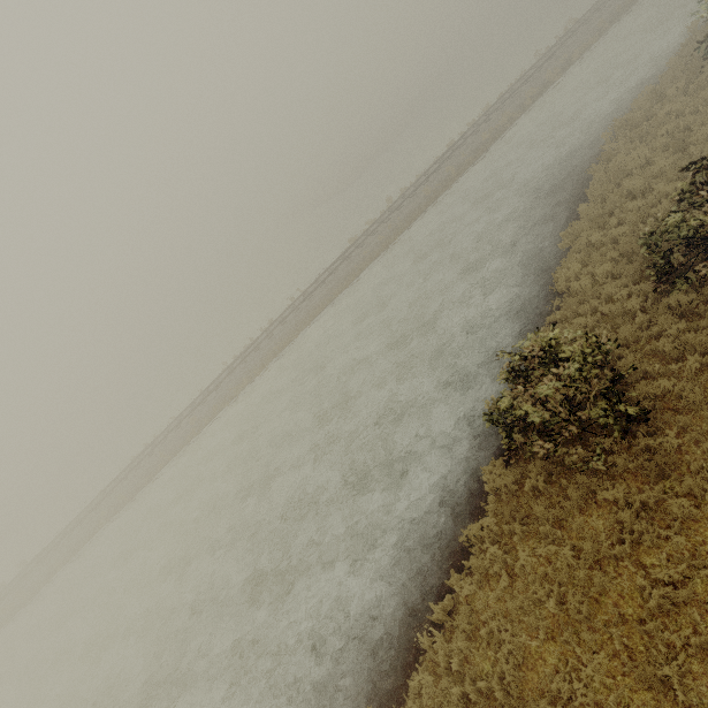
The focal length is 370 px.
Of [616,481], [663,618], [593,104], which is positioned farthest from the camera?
[593,104]

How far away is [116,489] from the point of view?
27.7m

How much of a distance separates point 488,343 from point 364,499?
6987mm

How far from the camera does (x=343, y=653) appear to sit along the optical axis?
913 centimetres

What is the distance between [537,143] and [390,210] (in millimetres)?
11221

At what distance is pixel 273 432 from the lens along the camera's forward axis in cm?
1986

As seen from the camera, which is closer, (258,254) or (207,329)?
(207,329)

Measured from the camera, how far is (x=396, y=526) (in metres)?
10.6

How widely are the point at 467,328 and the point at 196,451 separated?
20.7 metres

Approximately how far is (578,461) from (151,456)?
94.6ft

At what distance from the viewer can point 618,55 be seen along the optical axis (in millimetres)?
23400

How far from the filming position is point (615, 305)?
1008 cm

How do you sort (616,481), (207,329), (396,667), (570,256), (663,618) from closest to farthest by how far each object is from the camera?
(663,618), (616,481), (396,667), (570,256), (207,329)

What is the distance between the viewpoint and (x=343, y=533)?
11.9 metres

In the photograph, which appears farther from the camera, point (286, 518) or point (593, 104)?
point (593, 104)

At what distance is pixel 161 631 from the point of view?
14.7 metres

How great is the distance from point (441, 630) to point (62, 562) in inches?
1209

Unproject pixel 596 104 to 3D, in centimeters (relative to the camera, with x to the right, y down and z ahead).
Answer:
(1353, -1389, 2062)

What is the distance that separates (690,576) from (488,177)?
23.3 meters

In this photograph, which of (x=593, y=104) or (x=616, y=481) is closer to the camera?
(x=616, y=481)
